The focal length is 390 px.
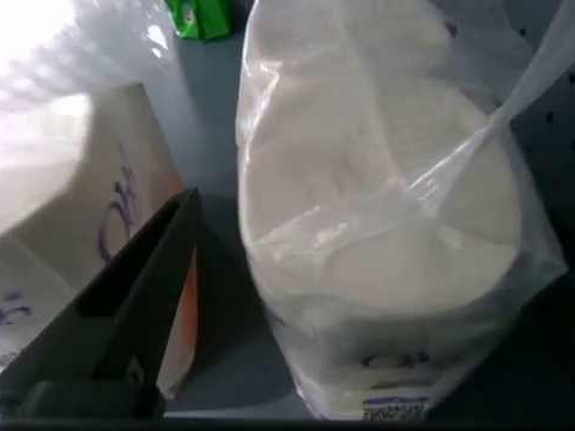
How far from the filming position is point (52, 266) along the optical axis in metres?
0.119

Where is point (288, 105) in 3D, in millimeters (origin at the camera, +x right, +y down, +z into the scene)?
(0, -37, 134)

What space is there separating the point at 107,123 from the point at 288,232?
7.9cm

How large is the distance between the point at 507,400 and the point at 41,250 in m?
0.211

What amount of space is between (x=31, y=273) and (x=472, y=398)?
198 millimetres

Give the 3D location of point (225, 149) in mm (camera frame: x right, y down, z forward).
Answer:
(-54, -58, 350)

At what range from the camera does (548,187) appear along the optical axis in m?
0.225

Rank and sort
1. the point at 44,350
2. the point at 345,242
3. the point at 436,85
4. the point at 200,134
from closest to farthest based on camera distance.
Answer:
the point at 44,350
the point at 345,242
the point at 436,85
the point at 200,134

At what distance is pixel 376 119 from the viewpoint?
4.82 inches

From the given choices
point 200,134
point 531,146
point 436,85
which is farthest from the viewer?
point 200,134

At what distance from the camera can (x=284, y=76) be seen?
14.4 centimetres

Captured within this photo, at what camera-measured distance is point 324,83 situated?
5.46 inches

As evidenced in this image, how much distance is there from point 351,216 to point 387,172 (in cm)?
1.7

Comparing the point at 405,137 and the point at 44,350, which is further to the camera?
the point at 405,137

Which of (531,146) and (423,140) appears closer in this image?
(423,140)

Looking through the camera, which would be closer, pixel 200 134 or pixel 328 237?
pixel 328 237

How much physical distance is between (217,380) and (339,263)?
0.153m

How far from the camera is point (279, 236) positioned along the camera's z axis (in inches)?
4.04

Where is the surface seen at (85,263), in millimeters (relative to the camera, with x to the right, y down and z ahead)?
(-62, 15, 127)

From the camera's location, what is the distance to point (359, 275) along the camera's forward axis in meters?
0.095

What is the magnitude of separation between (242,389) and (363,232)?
149mm

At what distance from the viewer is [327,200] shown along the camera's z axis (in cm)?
10.7

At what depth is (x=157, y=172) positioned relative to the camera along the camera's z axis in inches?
7.86
